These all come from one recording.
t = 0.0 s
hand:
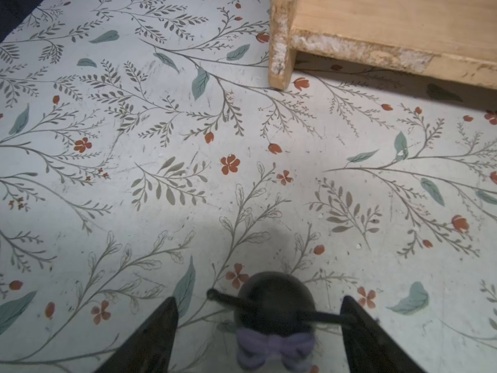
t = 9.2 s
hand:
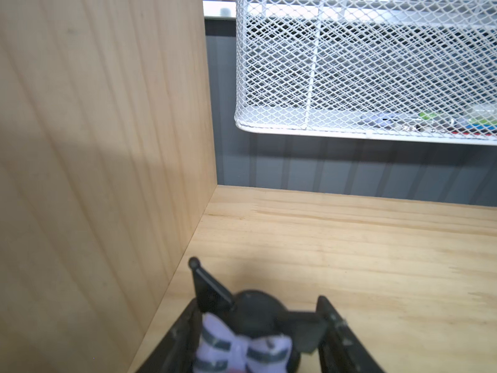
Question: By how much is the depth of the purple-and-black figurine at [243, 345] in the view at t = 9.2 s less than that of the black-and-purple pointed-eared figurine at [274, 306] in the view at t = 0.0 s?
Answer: 0.9 inches

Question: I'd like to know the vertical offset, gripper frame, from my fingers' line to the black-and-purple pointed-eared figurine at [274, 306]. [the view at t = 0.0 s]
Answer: 0.3 inches up

